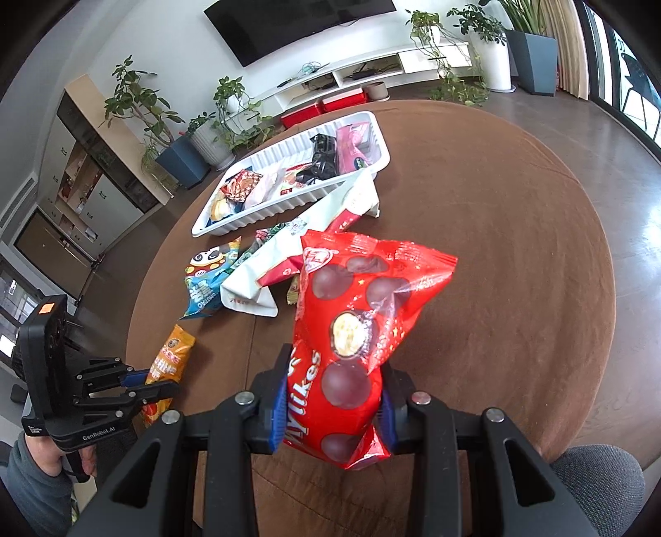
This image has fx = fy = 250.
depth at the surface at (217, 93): 152.7 cm
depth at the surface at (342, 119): 34.0 cm
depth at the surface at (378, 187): 25.1 cm
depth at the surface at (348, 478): 12.1 cm
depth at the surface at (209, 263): 24.3 cm
